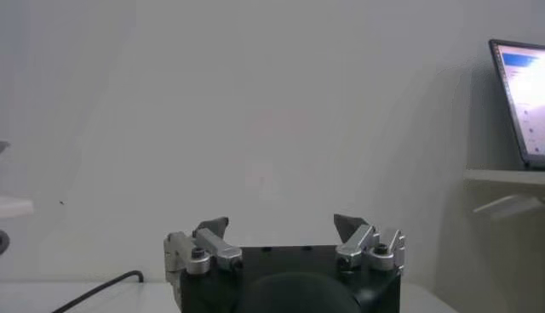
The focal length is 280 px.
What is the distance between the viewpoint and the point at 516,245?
578 millimetres

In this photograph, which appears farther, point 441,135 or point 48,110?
point 441,135

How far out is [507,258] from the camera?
1.884 feet

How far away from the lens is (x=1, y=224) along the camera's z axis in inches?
17.40

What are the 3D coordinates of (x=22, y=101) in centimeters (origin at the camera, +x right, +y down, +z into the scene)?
(-39.9, -9.2, 44.2)

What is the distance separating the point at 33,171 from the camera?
0.448m

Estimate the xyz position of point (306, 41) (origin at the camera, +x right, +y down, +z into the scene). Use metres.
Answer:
(0.056, -0.213, 0.507)

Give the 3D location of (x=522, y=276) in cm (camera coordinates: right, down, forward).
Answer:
(50.9, 24.0, 57.8)

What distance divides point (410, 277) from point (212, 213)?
1.318 ft

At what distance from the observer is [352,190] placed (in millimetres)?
526

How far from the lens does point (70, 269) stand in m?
0.462

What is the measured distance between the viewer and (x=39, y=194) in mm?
450

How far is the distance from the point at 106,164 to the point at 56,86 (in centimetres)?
14.5

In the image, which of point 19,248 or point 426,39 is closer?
point 19,248

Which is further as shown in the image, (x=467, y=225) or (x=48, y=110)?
(x=467, y=225)

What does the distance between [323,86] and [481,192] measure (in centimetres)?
39.0

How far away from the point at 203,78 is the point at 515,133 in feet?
1.802

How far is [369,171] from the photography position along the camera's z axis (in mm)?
530

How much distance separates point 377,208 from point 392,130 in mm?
152

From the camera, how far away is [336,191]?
1.711 feet

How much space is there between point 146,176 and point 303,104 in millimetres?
299
